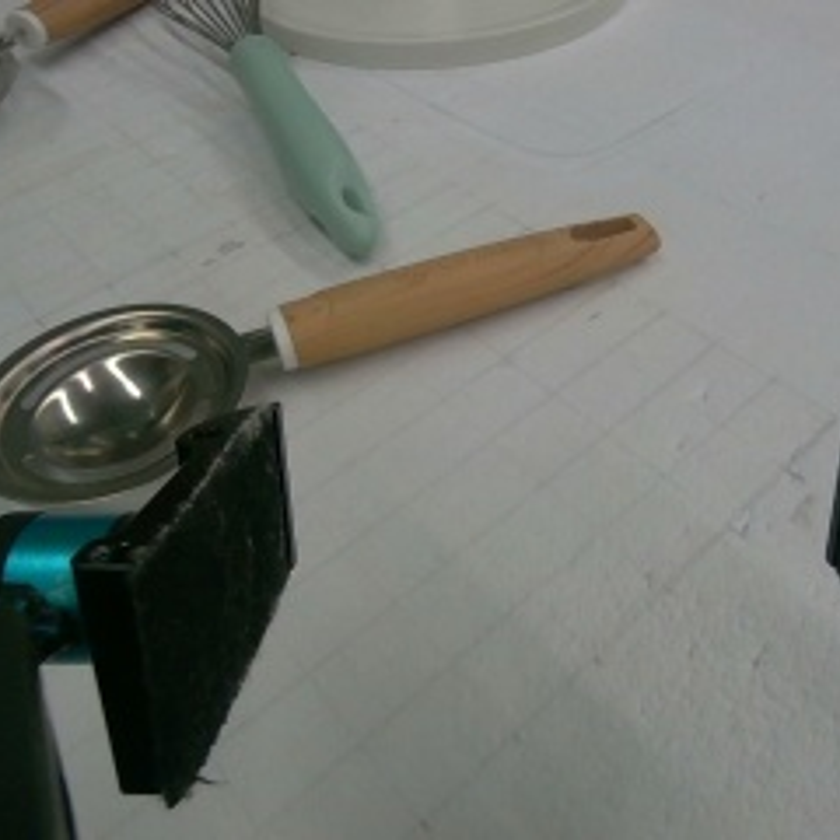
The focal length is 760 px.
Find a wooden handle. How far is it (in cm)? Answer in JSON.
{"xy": [362, 316], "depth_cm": 20.9}
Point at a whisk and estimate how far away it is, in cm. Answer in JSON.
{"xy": [327, 183], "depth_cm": 24.8}
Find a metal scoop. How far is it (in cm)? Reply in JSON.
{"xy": [89, 400], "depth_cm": 20.7}
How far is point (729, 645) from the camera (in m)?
0.163
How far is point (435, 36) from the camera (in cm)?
33.6
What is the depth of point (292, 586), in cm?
17.8
